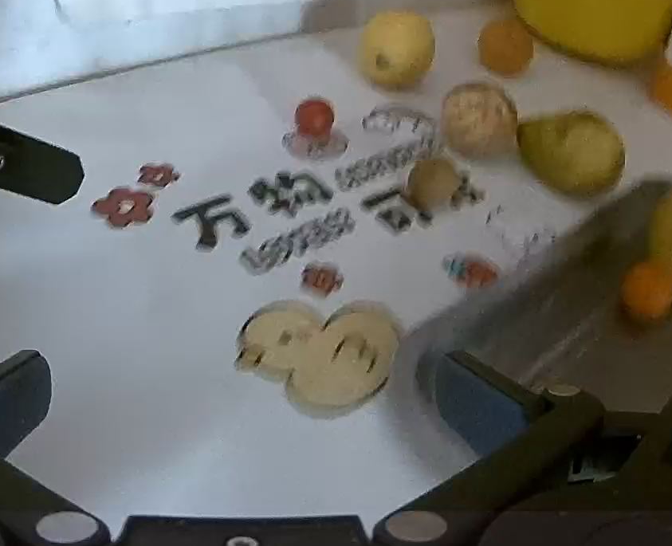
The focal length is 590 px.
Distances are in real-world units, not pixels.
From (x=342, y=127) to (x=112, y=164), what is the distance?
14.6 cm

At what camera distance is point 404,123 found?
1.261 feet

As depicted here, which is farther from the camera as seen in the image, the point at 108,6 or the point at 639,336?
the point at 108,6

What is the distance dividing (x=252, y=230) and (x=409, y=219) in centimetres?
8.5

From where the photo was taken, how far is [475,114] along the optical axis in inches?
13.39

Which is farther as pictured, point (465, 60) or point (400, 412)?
point (465, 60)

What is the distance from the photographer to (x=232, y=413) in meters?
0.219

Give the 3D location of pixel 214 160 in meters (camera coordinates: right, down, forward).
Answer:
(-0.068, -0.062, 0.323)

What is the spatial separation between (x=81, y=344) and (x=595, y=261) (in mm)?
267

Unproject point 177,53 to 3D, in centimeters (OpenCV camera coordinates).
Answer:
(-11.3, -15.9, 39.9)

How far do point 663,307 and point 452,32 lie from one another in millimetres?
339

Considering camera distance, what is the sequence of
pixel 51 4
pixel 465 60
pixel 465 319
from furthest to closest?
pixel 465 60
pixel 51 4
pixel 465 319

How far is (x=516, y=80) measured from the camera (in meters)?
0.463

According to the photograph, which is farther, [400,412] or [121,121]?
[121,121]

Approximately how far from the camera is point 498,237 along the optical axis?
318 millimetres

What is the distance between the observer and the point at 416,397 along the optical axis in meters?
0.227

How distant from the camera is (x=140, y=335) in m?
0.236

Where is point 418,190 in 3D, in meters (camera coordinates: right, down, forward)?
(0.045, -0.043, 0.317)

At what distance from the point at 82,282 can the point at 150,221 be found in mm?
50

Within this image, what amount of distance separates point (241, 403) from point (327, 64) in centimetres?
29.1

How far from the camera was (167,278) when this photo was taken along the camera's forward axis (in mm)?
259

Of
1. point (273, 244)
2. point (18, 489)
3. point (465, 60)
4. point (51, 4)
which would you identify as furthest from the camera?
point (465, 60)

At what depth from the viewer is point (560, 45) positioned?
515mm
